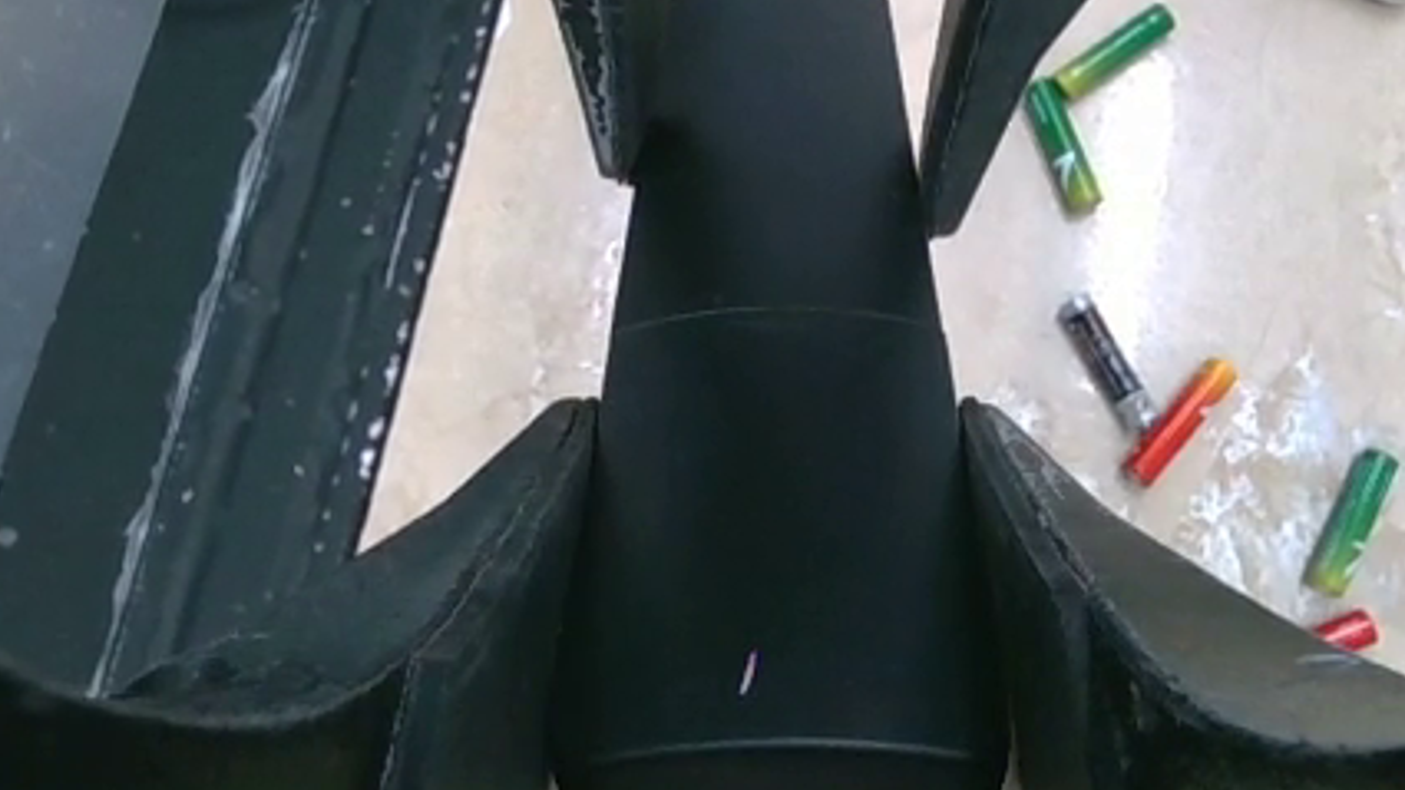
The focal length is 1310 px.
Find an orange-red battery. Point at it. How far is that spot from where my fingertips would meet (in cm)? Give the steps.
Where the fingertips would meet: pixel (784, 431), depth ≈ 14.9 cm
Orange-red battery: pixel (1171, 434), depth ≈ 37.2 cm
Forward = object depth - fingertip depth = 37.2 - 14.9 = 22.3 cm
Right of the fingertips ≈ 10.9 cm
Down from the fingertips ≈ 2.8 cm
Total distance = √(forward² + right² + down²) = √(22.3² + 10.9² + 2.8²) = 25.0 cm
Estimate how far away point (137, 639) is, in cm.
37.3
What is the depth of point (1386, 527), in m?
0.370
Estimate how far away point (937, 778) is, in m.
0.108
